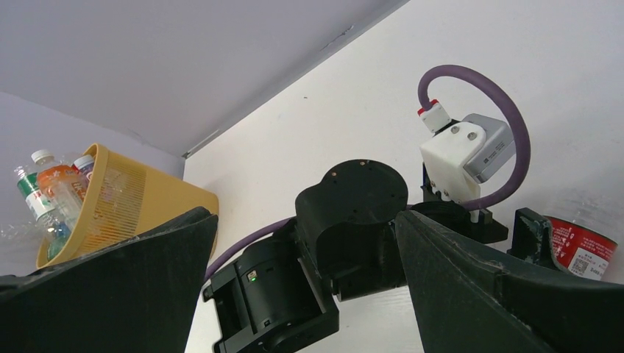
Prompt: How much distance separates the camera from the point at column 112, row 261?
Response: 8.0 cm

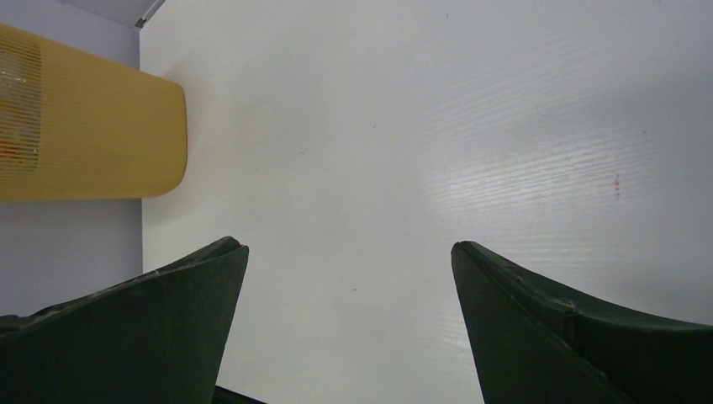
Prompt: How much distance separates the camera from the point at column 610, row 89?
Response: 23.4 cm

